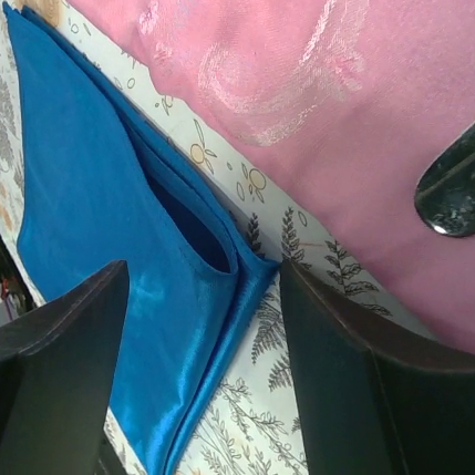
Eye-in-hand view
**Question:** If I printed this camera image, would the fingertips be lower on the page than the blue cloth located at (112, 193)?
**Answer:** yes

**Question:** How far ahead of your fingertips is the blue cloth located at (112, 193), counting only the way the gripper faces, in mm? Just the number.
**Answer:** 77

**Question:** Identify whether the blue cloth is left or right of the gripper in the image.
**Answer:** left

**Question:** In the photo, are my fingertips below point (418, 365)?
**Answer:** no

